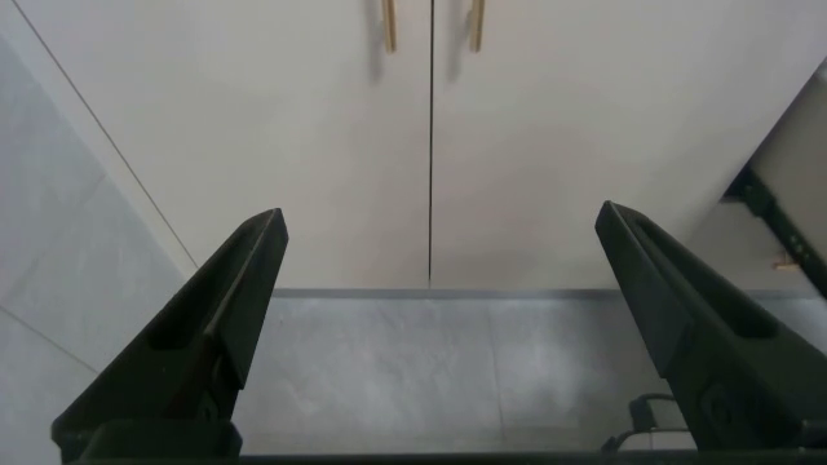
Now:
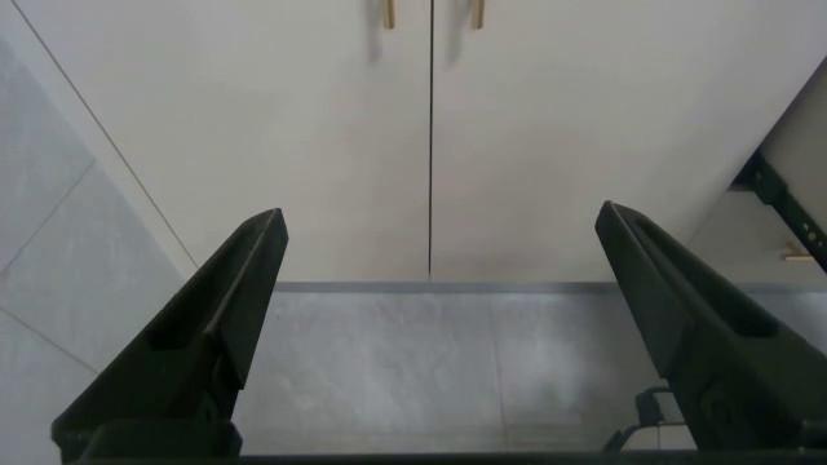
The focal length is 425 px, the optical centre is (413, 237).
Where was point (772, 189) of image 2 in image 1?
[761, 201]
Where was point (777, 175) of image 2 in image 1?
[766, 188]
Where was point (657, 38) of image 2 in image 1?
[649, 57]
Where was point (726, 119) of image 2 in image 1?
[718, 134]
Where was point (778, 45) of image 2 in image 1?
[766, 65]
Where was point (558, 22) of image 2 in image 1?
[554, 43]
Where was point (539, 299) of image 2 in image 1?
[537, 304]
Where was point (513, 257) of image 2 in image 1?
[511, 265]
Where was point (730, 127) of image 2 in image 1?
[722, 141]
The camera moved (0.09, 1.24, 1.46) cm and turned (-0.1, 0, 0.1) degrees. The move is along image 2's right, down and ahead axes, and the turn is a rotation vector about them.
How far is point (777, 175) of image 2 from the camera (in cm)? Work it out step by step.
Same point in image 1: (766, 188)
Lens distortion: small
Corrected for the turn = (766, 188) rotated by (0.1, 0, -0.1) degrees = (766, 187)
Shift in y = 187 - 175 = 12 px
Pixels from centre = 187 - 237 = -50 px
Depth = (focal length * move down - pixels from centre * move ahead) / shift = (425 * 1.24 - (-50) * 1.46) / 12 = (527 - (-73)) / 12 = 600 / 12 = 50.0 cm
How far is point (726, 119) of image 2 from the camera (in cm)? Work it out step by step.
Same point in image 1: (718, 134)
Lens distortion: small
Corrected for the turn = (718, 134) rotated by (0.1, 0, -0.1) degrees = (718, 133)
Shift in y = 133 - 119 = 14 px
Pixels from centre = 133 - 237 = -104 px
Depth = (focal length * move down - pixels from centre * move ahead) / shift = (425 * 1.24 - (-104) * 1.46) / 14 = (527 - (-151.84)) / 14 = 678.84 / 14 = 48.5 cm
